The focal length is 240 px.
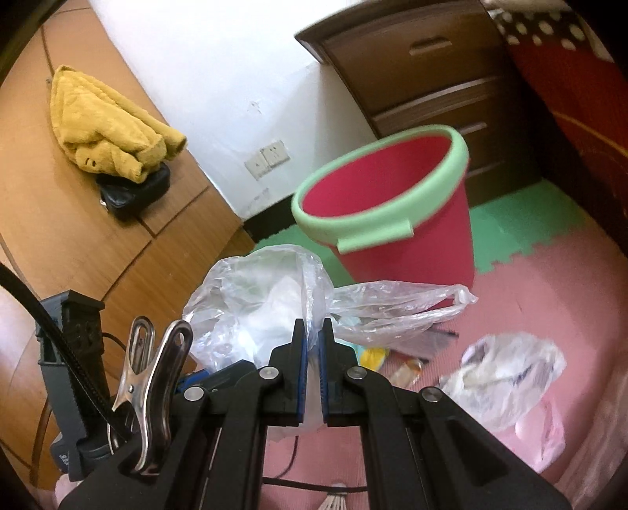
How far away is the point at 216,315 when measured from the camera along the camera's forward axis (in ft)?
0.49

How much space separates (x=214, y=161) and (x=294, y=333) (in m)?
0.99

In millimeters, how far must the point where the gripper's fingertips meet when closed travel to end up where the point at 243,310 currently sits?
47

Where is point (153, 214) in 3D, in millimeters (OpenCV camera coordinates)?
(-510, -153, 631)

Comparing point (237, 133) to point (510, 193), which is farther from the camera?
point (237, 133)

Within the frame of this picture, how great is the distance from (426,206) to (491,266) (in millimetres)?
281

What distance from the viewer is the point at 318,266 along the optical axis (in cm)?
12.6

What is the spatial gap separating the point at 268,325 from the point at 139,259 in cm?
63.2

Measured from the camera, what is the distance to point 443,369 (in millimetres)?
291

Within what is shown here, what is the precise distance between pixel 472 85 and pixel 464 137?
125 mm

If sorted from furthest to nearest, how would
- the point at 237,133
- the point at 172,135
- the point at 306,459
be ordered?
1. the point at 237,133
2. the point at 172,135
3. the point at 306,459

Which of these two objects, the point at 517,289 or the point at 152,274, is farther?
the point at 152,274

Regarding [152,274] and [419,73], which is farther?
[152,274]

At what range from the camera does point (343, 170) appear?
394 millimetres

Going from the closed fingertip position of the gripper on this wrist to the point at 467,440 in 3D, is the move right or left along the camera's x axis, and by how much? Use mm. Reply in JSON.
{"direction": "right", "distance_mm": 40}

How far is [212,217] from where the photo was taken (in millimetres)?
883

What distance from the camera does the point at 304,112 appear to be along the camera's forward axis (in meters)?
0.72

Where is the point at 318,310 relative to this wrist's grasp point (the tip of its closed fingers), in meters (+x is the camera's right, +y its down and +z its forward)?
(0.001, -0.013, -0.011)

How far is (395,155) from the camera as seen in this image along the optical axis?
0.37 metres

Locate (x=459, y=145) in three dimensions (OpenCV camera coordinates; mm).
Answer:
(154, -125, 201)

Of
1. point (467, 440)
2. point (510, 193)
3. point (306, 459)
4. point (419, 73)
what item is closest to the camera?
point (467, 440)

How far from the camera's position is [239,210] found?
3.355 ft

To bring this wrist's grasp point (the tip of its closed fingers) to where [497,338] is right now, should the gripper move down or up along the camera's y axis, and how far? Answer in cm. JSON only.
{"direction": "down", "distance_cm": 6.4}

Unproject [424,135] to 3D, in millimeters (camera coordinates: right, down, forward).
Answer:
(167, -192, 301)

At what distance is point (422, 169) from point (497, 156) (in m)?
0.26

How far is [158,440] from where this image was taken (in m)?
0.04

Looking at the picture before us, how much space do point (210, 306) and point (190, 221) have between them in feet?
2.44
